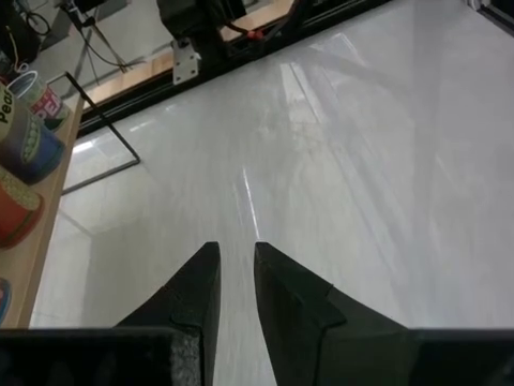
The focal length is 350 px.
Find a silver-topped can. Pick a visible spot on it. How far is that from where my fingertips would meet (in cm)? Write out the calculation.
Where the fingertips would meet: at (237, 257), depth: about 11.0 cm
Silver-topped can: at (29, 89), depth: about 38.5 cm
Ahead = object depth - fingertip depth = 38.5 - 11.0 = 27.5 cm
Right of the fingertips: about -20.7 cm
Down from the fingertips: about -13.8 cm
Distance = sqrt(ahead^2 + right^2 + down^2) = sqrt(27.5^2 + (-20.7)^2 + (-13.8)^2) = 37.1 cm
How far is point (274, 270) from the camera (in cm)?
8.3
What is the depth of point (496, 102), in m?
0.37
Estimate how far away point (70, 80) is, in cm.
45.5
